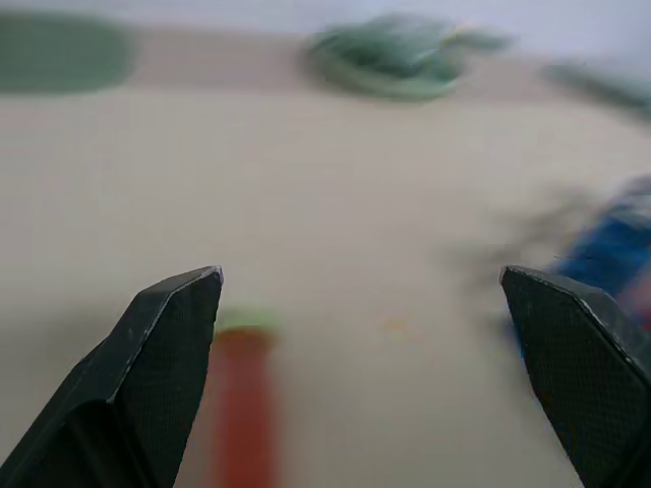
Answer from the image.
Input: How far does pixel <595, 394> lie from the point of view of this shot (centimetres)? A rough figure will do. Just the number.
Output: 7
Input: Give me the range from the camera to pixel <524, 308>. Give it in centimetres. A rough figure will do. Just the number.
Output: 9
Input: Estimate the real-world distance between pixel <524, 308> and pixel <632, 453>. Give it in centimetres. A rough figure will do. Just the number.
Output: 3
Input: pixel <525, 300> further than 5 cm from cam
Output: yep
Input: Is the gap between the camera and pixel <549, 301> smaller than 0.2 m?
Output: yep
